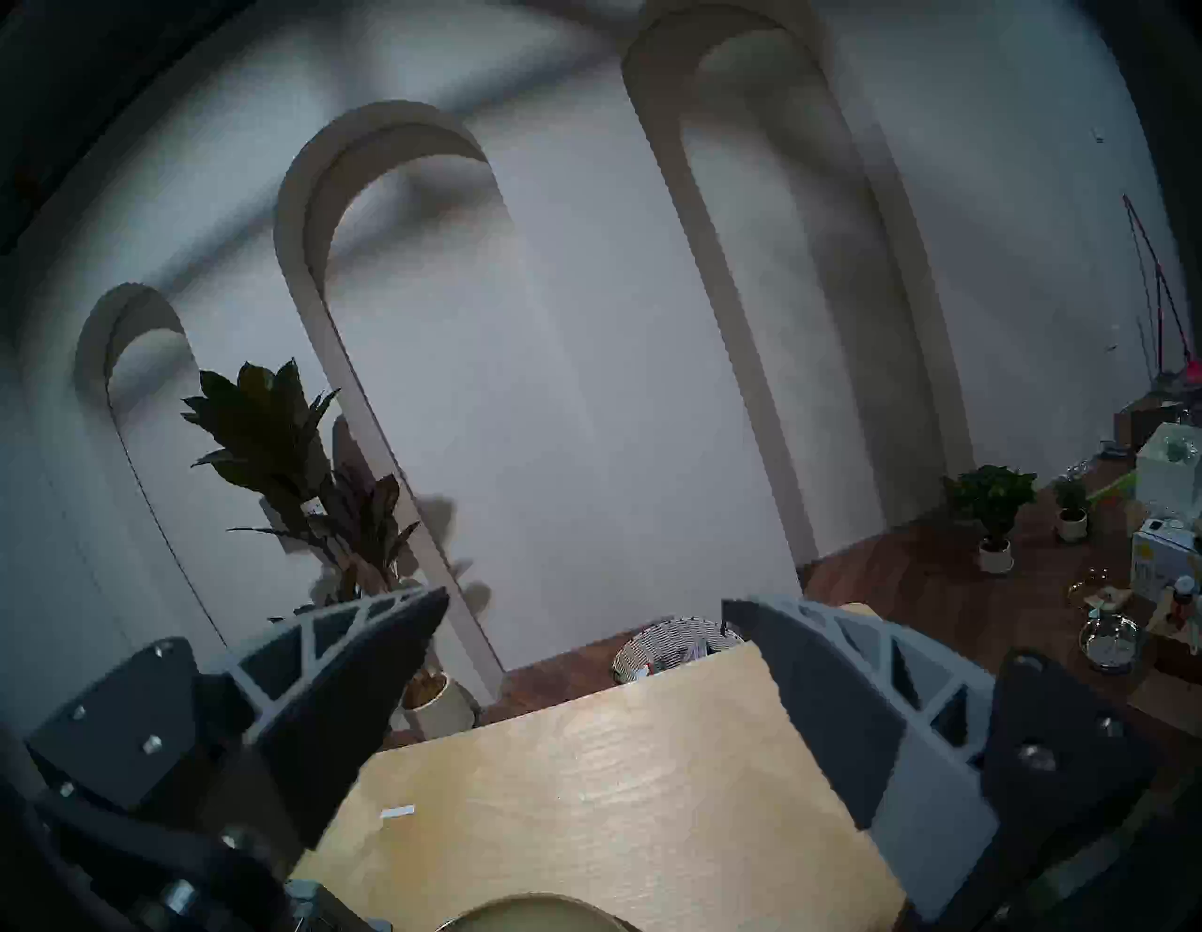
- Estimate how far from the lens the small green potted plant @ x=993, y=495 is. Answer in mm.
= 1304
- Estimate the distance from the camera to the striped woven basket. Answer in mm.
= 1305
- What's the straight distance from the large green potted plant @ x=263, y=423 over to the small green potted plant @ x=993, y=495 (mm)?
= 2309
